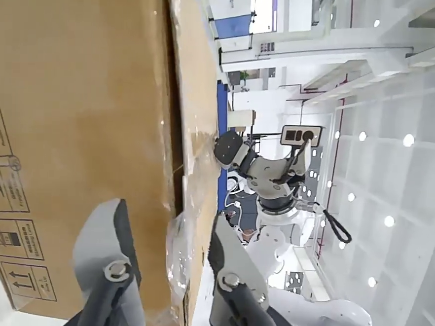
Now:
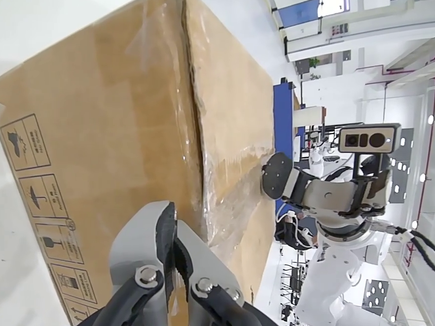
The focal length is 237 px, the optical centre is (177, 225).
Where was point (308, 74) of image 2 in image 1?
[238, 86]
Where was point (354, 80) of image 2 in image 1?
[277, 96]
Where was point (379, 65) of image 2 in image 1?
[297, 84]
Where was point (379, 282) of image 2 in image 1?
[296, 274]
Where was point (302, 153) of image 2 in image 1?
hidden
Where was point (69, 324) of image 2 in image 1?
[9, 298]
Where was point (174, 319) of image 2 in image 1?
hidden
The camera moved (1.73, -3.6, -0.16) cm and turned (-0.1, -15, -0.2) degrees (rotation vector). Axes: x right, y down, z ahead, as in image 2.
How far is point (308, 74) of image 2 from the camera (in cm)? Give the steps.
Match in image 1: (238, 86)
Lens distortion: too large to triangulate
Depth ≈ 630.7 cm
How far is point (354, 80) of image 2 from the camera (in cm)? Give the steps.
Match in image 1: (277, 96)
Lens distortion: too large to triangulate
Depth ≈ 580.5 cm
